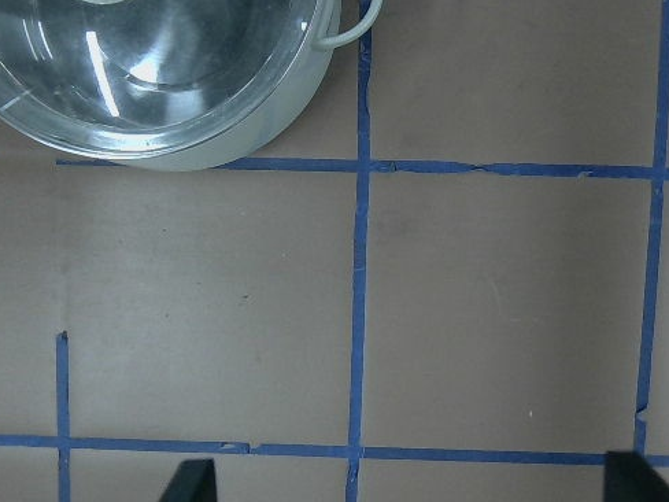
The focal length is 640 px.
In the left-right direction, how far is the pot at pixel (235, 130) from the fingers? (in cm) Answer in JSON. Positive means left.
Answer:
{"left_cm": 9.0}
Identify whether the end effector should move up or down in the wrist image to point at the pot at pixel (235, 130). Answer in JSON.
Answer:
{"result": "up"}
